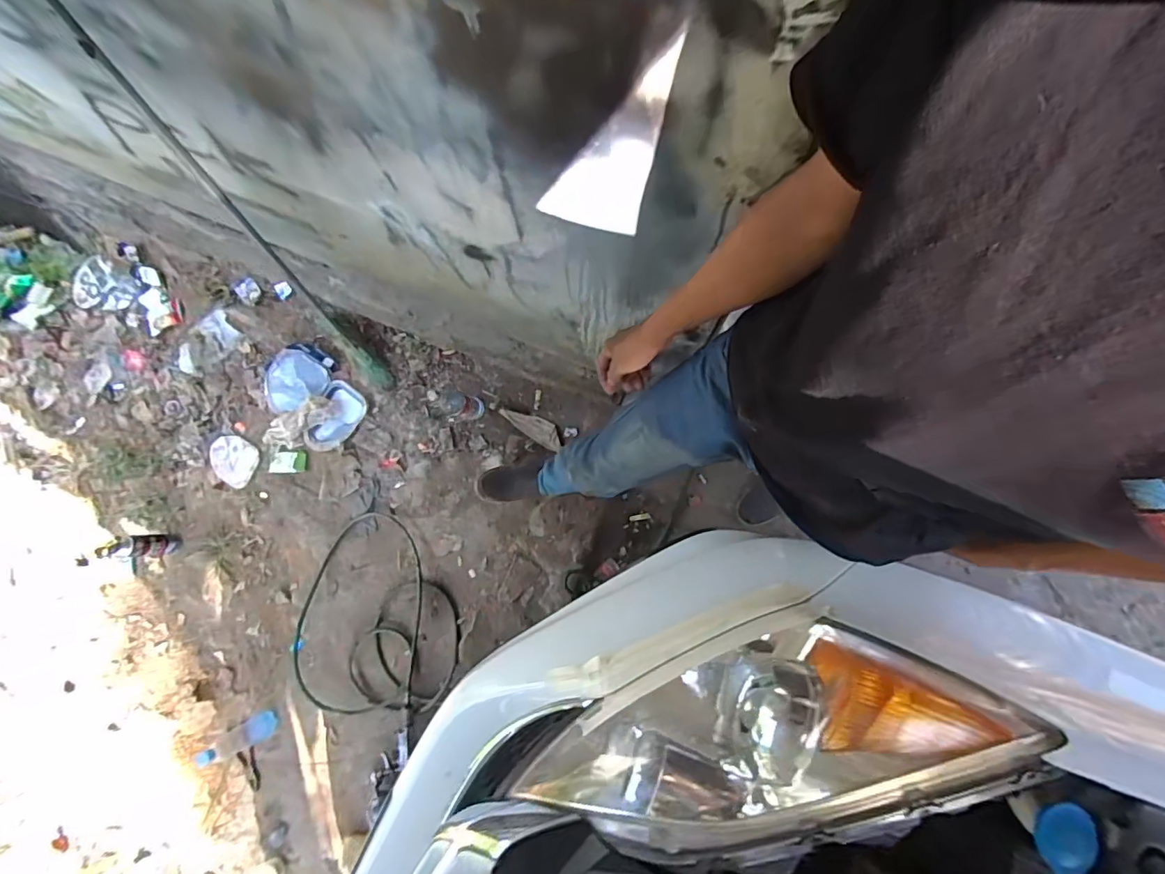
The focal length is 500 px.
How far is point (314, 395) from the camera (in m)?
1.55
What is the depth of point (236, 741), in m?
1.33
